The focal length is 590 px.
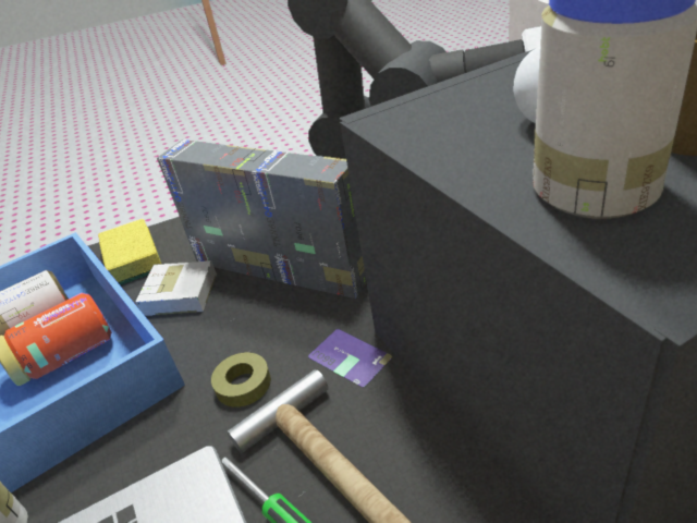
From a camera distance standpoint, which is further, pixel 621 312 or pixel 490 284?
pixel 490 284

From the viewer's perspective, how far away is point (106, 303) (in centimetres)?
83.5

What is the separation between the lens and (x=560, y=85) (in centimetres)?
33.9

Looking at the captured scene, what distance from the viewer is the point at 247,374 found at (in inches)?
27.37

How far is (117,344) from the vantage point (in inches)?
30.12

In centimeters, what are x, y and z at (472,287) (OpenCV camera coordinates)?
(9.5, 2.0, 45.0)

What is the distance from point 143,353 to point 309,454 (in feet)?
0.697

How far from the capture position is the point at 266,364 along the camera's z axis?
0.677 meters

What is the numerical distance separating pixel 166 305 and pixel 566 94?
0.603 meters

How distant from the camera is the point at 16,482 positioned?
61.7 centimetres

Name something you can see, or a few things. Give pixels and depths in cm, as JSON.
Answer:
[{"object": "box", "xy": [268, 214], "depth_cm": 74.5}, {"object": "card", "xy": [350, 357], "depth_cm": 68.9}, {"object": "can", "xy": [5, 312], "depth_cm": 75.9}]

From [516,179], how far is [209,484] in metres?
0.401

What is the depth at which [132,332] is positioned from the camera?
77.9 cm

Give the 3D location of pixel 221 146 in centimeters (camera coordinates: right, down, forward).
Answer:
(-16.2, -14.8, 77.5)

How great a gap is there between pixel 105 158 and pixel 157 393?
227.9 cm

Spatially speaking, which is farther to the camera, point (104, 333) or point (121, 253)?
point (121, 253)

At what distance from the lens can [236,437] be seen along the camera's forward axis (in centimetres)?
59.6

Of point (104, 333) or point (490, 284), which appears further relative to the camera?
point (104, 333)
